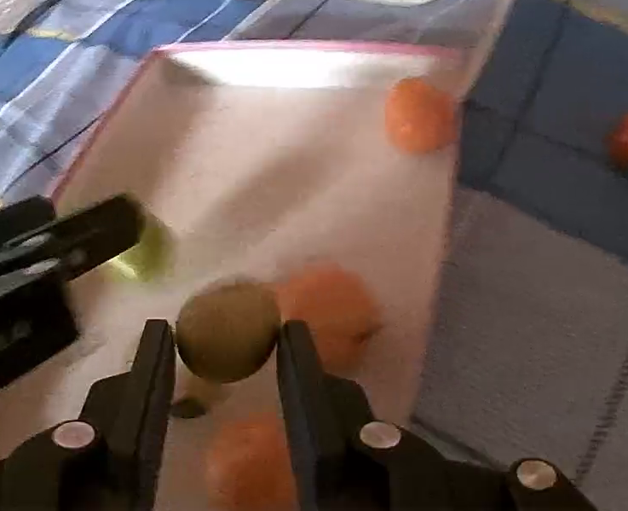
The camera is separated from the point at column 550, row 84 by 261 millimeters.
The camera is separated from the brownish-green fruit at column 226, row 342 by 114 millimeters.
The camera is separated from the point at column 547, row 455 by 167 millimeters.
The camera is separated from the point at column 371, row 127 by 262 millimeters.
